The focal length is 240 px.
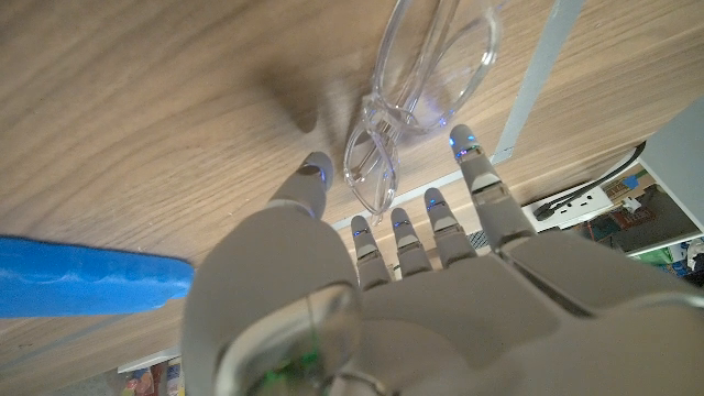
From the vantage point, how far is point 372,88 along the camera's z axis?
0.135 meters

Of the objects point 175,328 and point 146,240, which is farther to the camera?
point 175,328

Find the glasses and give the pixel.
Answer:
[413,94]

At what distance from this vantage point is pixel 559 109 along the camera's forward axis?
202mm

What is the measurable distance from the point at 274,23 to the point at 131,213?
15.5cm

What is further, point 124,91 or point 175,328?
point 175,328

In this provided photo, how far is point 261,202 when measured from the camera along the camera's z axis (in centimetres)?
19.7

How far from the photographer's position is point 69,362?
1.438 feet

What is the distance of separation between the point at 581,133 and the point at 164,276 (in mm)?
424

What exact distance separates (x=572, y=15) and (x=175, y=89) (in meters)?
0.204

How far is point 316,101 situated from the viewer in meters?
0.132

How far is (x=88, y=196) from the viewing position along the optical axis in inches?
5.65

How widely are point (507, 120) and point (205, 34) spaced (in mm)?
207

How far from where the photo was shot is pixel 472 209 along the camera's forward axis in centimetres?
35.9

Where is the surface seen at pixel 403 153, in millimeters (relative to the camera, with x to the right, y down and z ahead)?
(40, -42, 194)

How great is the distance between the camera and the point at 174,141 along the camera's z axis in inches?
5.09

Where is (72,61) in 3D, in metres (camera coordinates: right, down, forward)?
(-0.104, -0.051, 0.091)

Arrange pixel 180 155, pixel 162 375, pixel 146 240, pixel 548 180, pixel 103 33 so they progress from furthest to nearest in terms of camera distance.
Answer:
pixel 162 375 > pixel 548 180 > pixel 146 240 > pixel 180 155 > pixel 103 33
